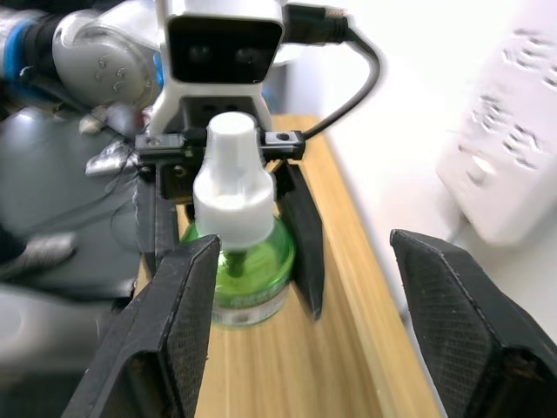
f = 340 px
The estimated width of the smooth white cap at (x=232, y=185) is 2.7 cm.
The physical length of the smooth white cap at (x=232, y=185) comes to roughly 4.8 cm.
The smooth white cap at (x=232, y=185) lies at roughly 11.3 cm from the camera.
